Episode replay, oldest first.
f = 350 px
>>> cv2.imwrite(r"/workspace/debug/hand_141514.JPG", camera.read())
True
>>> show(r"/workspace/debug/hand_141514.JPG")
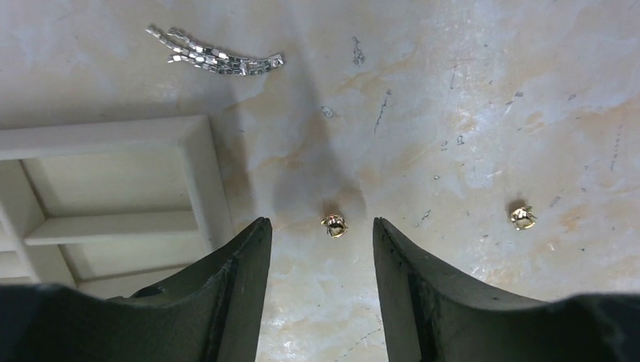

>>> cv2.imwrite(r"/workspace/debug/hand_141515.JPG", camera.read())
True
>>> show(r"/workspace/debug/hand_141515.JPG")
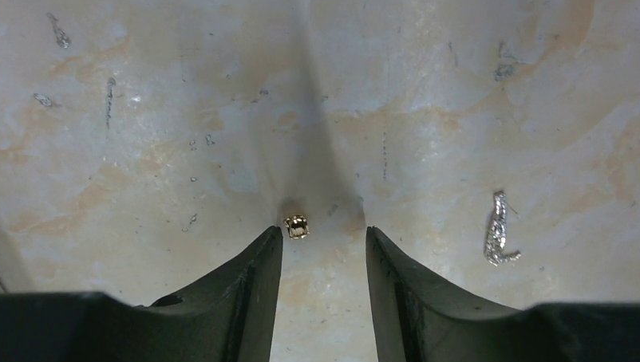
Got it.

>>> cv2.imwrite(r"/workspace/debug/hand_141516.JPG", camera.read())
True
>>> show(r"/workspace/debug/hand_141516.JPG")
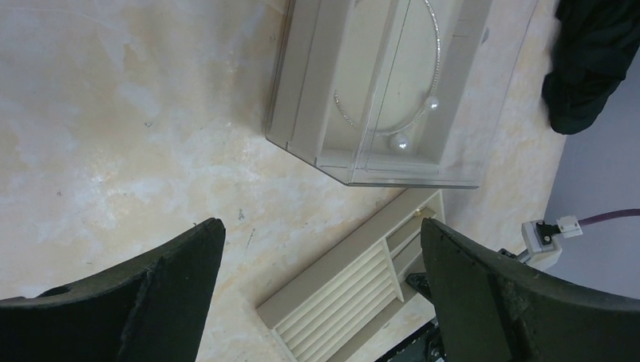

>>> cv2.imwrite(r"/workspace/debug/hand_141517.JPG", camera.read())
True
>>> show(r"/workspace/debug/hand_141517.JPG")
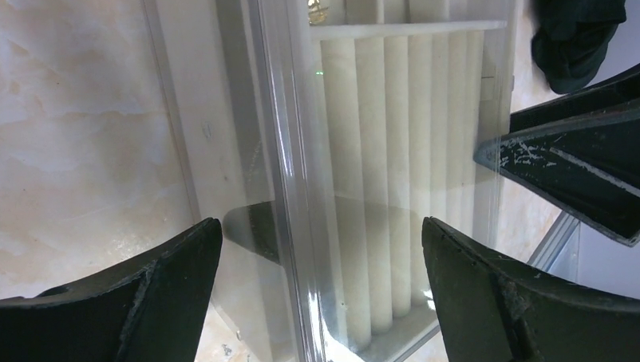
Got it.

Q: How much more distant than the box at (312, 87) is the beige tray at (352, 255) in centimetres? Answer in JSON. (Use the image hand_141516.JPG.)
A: {"result_cm": 13.0}
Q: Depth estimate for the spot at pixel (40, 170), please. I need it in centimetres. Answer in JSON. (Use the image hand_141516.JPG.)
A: {"result_cm": 19.0}
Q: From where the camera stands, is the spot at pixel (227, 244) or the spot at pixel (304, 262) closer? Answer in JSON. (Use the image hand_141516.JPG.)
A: {"result": "spot at pixel (227, 244)"}
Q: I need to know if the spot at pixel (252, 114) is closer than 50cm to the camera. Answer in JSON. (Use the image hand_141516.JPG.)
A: {"result": true}
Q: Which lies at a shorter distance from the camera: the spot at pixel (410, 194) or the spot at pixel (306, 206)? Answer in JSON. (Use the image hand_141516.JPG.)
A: {"result": "spot at pixel (306, 206)"}
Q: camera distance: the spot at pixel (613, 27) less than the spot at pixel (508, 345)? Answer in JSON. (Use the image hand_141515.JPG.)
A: {"result": false}
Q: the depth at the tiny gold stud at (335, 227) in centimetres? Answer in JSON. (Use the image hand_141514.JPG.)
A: {"result_cm": 16.5}
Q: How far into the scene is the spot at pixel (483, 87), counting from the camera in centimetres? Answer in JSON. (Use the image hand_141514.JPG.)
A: {"result_cm": 13.7}
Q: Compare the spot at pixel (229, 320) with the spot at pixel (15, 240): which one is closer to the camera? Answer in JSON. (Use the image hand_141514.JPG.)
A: {"result": "spot at pixel (229, 320)"}
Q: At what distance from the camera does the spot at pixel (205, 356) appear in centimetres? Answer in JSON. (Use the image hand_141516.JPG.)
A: {"result_cm": 30.7}
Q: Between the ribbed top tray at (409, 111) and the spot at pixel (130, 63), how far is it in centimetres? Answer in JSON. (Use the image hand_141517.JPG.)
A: {"result_cm": 13.0}
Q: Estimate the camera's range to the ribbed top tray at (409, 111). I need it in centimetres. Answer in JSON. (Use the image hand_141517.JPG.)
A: {"result_cm": 15.8}
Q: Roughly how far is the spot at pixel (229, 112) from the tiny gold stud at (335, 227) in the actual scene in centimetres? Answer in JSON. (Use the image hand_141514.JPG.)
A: {"result_cm": 7.1}
